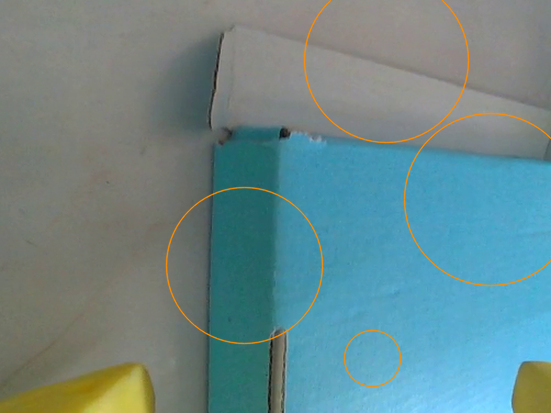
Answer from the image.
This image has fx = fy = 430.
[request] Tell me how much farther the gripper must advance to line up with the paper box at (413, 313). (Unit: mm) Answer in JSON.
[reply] {"estimate_mm": 41}
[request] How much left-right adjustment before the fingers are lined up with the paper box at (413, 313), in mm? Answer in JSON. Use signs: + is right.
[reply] {"right_mm": 26}
